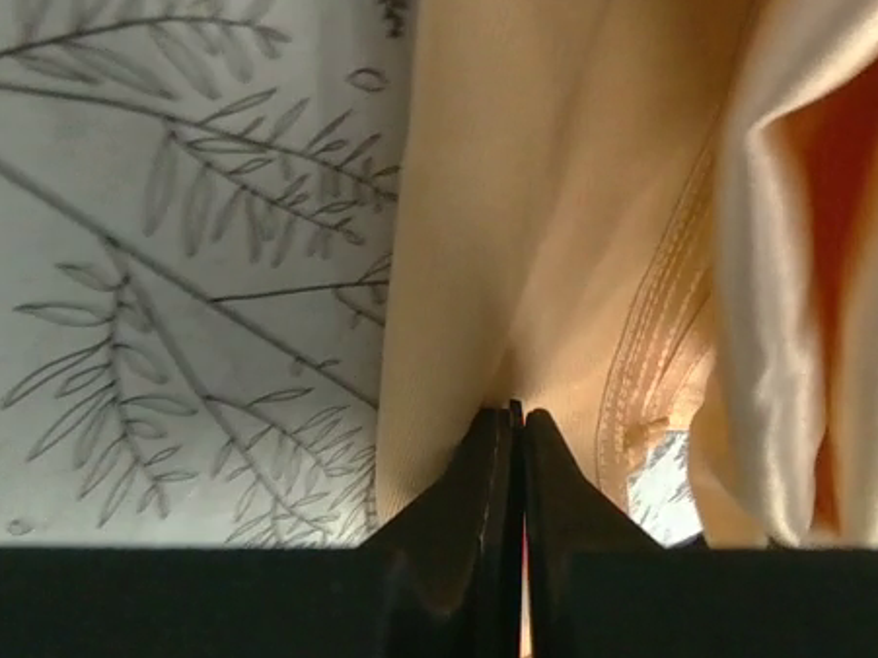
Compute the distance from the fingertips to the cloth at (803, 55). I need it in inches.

It's 3.1 inches.

